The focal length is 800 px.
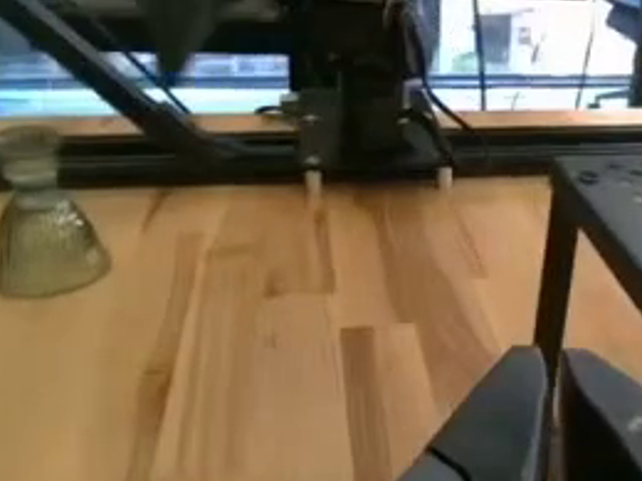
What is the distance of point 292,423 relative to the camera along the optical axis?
1.300 ft

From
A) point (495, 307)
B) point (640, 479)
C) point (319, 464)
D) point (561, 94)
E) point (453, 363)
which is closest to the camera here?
point (640, 479)

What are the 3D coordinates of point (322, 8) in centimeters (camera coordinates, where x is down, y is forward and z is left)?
(-17.5, 61.5, -0.4)

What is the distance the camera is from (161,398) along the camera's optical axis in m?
0.421

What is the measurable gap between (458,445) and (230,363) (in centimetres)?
37.7

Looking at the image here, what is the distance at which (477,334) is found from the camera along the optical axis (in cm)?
45.6

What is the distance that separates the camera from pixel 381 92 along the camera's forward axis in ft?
2.138

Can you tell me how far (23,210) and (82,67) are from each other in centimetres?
14.8

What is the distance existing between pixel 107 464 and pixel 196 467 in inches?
1.54

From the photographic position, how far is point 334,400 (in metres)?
0.409

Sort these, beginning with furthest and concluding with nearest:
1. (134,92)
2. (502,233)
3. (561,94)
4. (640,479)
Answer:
(561,94) → (134,92) → (502,233) → (640,479)

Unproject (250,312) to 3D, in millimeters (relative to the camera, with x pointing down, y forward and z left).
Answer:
(42, 492, 39)

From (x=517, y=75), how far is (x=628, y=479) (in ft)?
11.979

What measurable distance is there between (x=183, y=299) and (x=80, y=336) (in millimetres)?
61

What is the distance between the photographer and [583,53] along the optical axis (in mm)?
3401

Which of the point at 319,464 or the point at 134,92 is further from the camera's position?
the point at 134,92

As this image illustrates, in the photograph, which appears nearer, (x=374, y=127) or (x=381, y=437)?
(x=381, y=437)

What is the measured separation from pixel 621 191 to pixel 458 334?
0.589 feet

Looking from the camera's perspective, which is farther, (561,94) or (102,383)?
(561,94)

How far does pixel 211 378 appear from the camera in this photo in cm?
43.4

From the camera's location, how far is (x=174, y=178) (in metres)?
0.662

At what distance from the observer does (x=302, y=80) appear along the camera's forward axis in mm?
1018

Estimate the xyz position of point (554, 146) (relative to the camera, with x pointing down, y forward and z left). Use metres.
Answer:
(-0.084, 0.686, -0.207)
